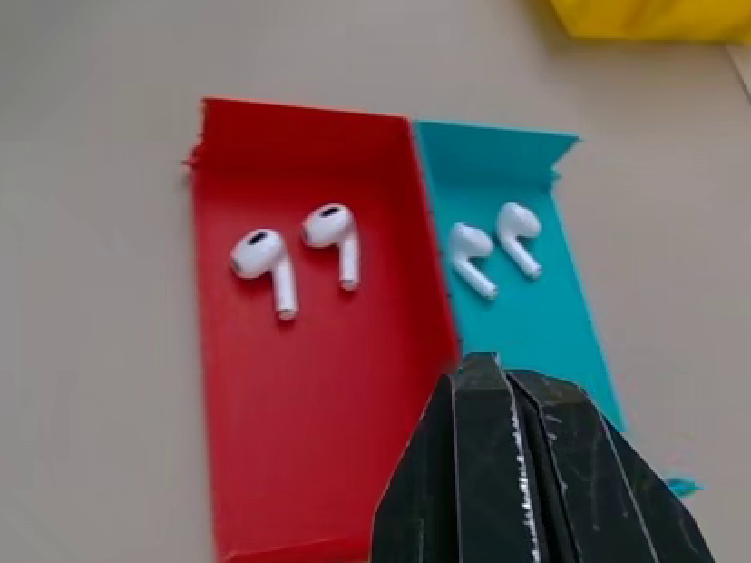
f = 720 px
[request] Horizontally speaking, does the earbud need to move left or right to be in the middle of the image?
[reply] right
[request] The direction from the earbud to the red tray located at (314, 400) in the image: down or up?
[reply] down
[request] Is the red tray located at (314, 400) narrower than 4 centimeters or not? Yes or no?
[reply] no
